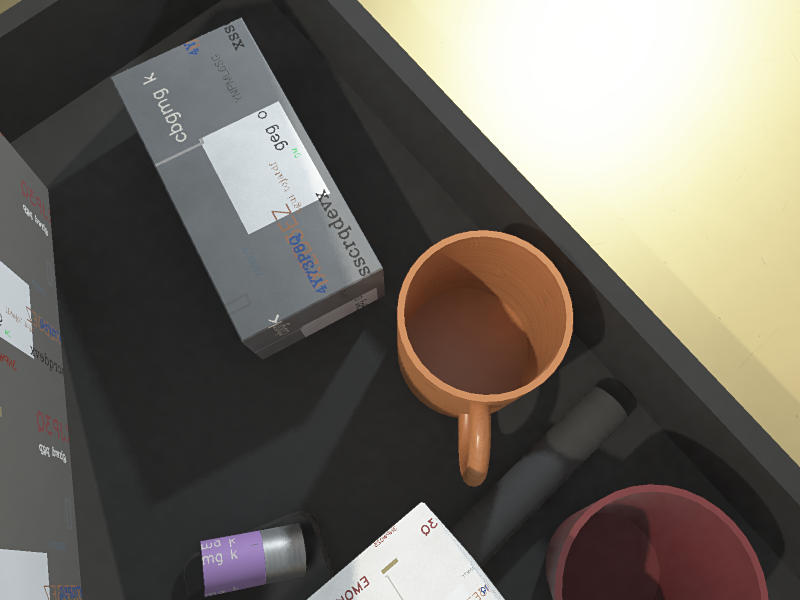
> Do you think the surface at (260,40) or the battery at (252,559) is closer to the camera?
battery at (252,559)
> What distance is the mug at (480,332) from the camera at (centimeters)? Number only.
39.6
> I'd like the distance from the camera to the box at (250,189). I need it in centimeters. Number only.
36.2
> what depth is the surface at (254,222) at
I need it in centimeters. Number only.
35.7
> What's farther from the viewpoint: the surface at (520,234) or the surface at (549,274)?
surface at (520,234)
